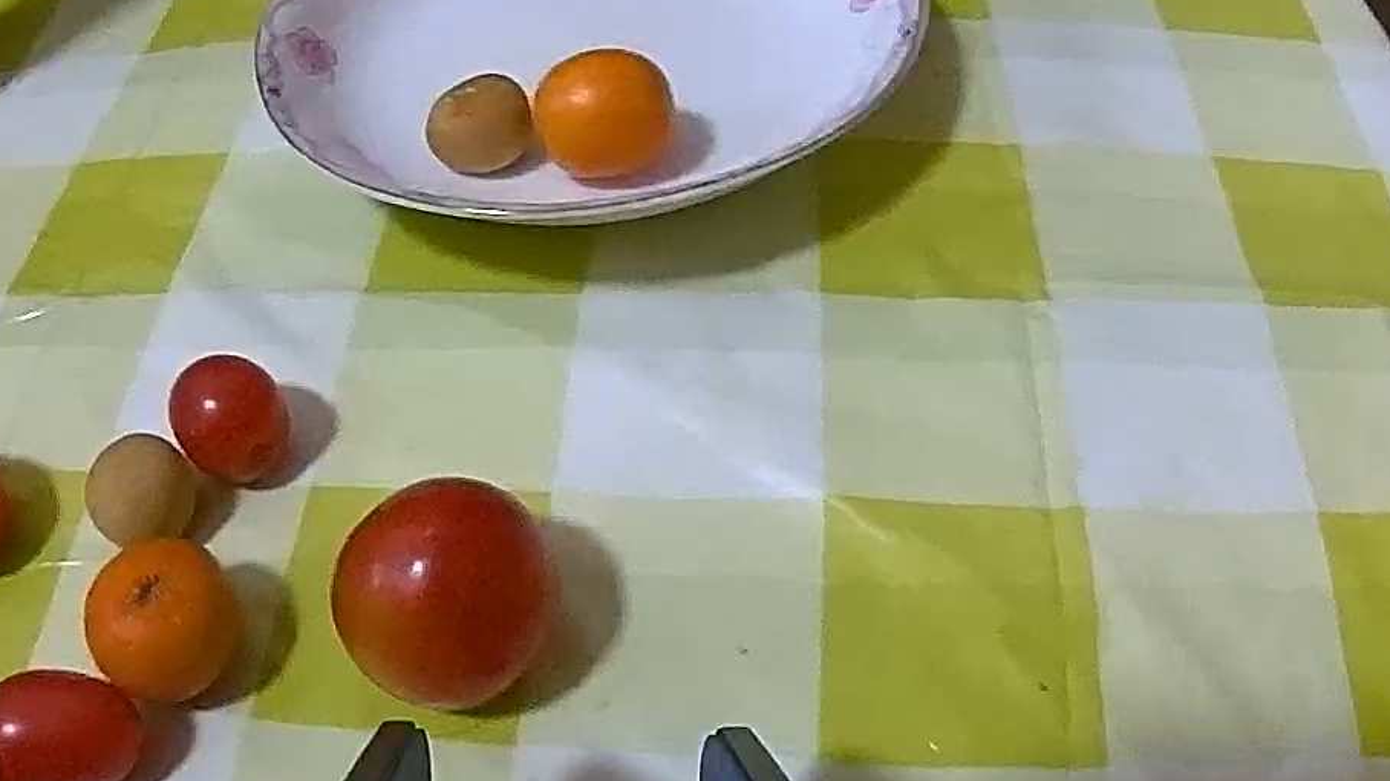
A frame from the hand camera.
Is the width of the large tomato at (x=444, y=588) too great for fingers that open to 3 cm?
yes
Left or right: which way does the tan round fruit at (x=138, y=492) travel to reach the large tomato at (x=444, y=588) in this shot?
right
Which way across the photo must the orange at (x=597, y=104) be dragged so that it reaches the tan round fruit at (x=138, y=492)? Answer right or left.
left
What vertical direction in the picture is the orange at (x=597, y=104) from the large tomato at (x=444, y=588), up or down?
up
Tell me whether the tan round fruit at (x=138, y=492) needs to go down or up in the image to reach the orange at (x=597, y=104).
up
